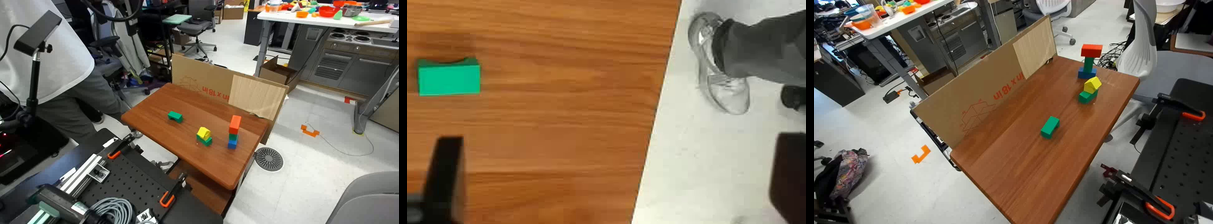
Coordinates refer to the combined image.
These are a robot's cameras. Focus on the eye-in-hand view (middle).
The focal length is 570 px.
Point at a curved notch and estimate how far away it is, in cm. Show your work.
Pixel: (449, 79)
Endpoints: (416, 78), (481, 76)
Size in the image = sqrt((481 - 416)^2 + (78 - 76)^2) = 65 px
Actual size: about 6.0 cm
Distance from the camera = focal length * actual size / size in the image = 570 * 6.0 / 65 = 52.6 cm
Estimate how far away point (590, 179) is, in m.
0.650
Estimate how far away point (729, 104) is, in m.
1.416
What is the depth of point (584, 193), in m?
0.655
